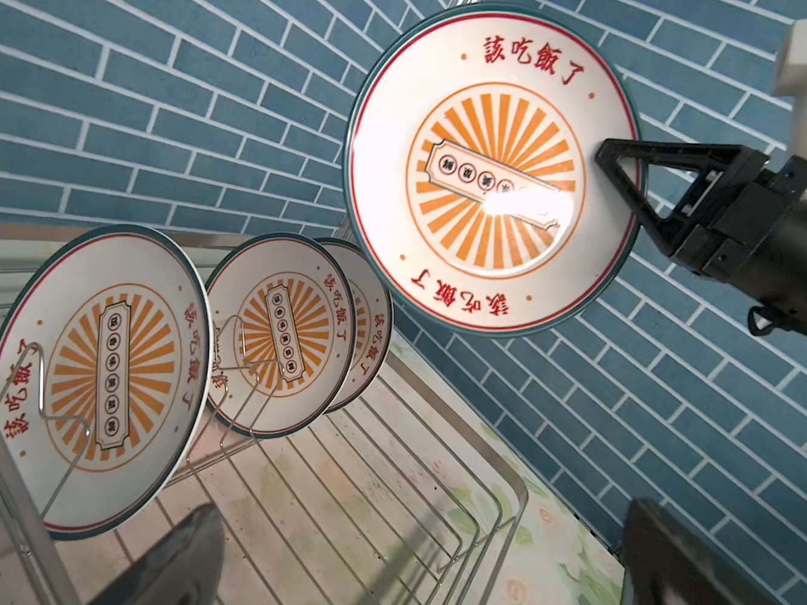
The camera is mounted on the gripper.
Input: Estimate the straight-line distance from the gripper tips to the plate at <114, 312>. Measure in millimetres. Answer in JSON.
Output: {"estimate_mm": 283}
